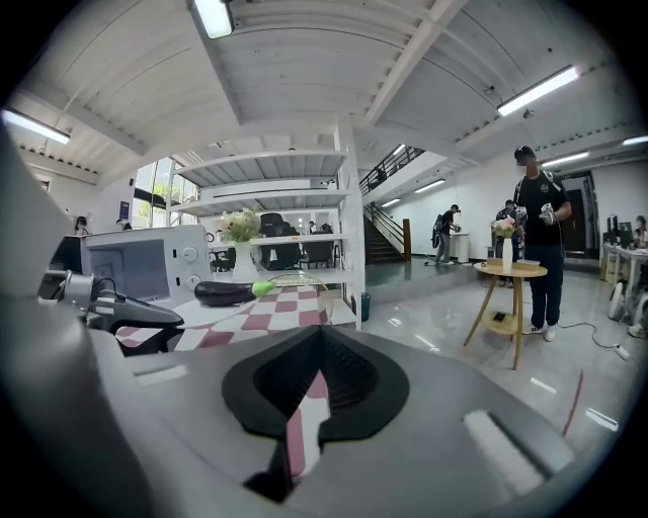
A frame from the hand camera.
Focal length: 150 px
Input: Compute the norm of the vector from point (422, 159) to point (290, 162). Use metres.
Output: around 3.477 m
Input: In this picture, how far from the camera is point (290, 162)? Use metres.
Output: around 1.491 m
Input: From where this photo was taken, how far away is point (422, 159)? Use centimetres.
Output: around 303.4 cm
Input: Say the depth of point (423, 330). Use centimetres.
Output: around 134.5 cm
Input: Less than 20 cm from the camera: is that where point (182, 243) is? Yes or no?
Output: no
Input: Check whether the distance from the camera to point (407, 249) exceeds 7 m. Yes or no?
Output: no
